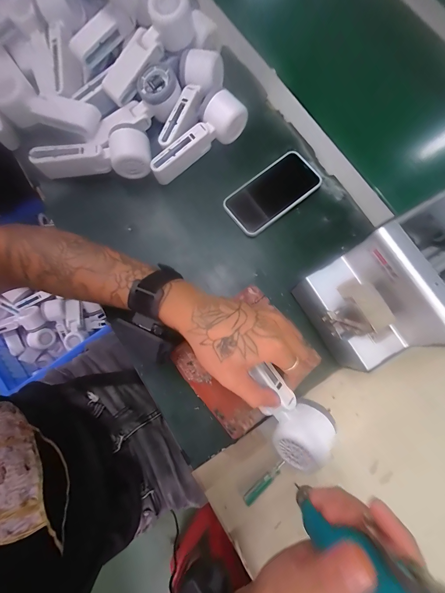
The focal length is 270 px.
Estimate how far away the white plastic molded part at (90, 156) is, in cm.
40.4
